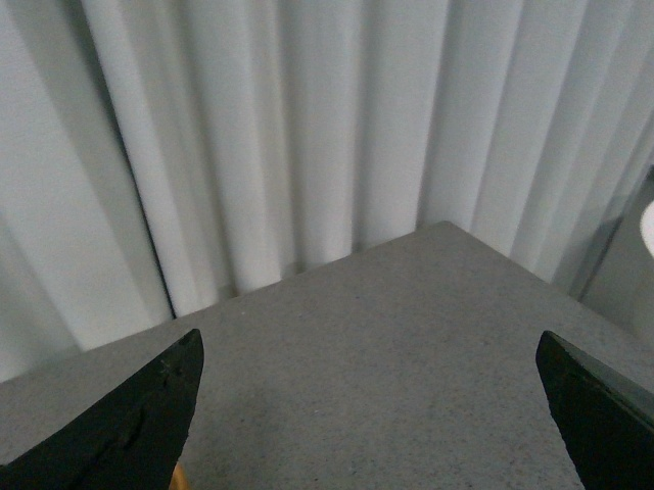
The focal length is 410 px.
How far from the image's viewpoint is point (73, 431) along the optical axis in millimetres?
66

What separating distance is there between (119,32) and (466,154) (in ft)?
1.755

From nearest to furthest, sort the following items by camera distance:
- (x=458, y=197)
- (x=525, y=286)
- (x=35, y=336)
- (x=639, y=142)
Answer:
1. (x=35, y=336)
2. (x=525, y=286)
3. (x=458, y=197)
4. (x=639, y=142)

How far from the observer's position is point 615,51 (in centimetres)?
66.0

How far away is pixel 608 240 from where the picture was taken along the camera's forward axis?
1041 millimetres

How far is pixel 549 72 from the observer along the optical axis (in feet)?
2.101

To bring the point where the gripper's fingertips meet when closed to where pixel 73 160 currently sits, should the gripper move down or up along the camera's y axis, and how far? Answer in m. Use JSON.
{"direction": "up", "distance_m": 0.112}

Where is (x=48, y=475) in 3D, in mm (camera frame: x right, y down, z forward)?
(-40, 32, 57)

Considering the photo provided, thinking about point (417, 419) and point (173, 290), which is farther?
point (173, 290)

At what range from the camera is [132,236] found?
497 mm

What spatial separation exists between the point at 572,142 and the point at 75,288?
0.842 metres

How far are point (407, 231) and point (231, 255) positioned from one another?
0.325 meters

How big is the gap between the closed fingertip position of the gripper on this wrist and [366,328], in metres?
0.481

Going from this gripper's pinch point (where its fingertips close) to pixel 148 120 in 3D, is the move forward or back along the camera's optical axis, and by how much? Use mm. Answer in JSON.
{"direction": "forward", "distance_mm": 319}

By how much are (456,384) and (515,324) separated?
149 mm

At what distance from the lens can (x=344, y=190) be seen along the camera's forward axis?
0.624 m

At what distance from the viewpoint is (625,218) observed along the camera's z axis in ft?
3.334

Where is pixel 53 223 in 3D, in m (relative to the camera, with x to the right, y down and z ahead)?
(-0.294, -0.029, 0.432)

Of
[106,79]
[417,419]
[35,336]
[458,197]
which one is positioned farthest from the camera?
[458,197]

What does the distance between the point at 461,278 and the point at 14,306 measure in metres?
0.620

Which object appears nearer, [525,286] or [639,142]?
[525,286]

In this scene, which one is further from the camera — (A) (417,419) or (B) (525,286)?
(B) (525,286)

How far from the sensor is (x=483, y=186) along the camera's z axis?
0.758m

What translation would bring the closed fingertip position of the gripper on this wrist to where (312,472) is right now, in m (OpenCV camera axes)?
(-0.024, 0.203, 0.310)

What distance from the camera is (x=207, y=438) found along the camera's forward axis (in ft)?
1.440

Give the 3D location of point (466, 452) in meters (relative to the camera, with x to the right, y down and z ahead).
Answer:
(0.146, 0.214, 0.425)

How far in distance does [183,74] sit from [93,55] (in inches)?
3.45
